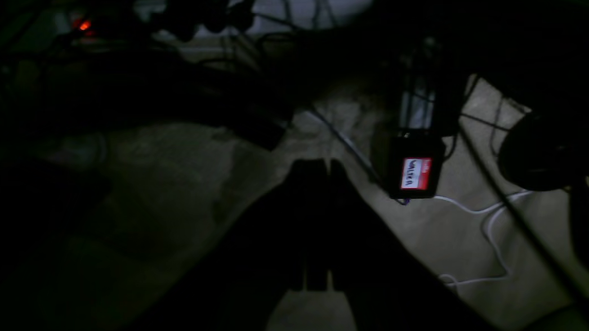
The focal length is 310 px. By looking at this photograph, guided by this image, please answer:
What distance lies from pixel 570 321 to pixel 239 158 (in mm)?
1214

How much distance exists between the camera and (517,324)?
0.993 m

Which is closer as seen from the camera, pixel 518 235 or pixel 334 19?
pixel 334 19

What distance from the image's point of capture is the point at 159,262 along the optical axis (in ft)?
2.970

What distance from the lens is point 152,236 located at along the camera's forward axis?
849 mm

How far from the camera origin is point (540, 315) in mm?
967

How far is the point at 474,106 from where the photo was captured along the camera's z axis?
628 millimetres

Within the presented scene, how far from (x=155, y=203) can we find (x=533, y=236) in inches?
40.32

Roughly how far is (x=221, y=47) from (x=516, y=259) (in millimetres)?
976

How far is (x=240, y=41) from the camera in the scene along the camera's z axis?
0.572 m

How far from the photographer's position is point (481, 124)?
646 millimetres

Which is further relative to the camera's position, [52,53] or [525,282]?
[525,282]

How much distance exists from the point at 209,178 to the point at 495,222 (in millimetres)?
762

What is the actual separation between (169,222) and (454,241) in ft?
2.589

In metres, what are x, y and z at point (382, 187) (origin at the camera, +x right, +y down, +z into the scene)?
(0.219, 0.055, 0.743)

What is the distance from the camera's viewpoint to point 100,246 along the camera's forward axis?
2.881 ft

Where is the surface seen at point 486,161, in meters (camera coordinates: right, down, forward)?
(0.452, -0.009, 0.693)

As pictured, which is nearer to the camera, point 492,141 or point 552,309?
point 492,141

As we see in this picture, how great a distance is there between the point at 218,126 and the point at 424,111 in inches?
16.28

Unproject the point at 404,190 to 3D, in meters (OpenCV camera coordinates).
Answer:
(0.235, 0.053, 0.635)

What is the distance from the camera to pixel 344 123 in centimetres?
63.9
